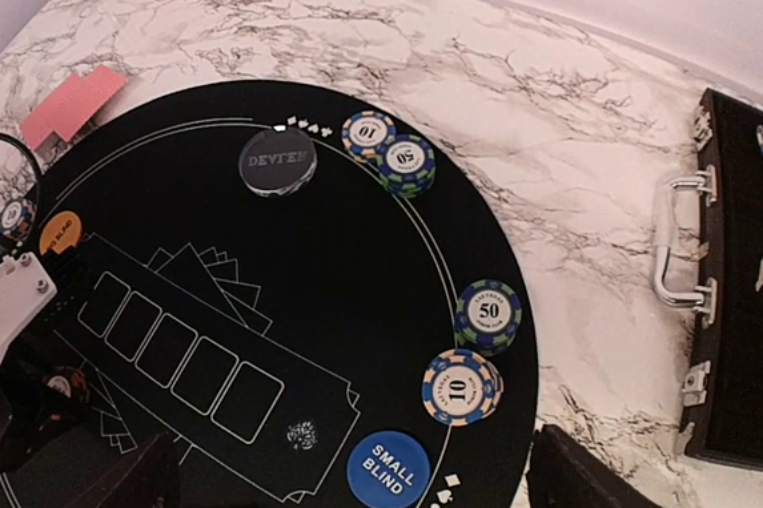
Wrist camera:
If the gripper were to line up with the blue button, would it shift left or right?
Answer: Right.
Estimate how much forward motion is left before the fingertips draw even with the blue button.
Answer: ~9.7 cm.
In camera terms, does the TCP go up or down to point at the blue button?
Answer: Down.
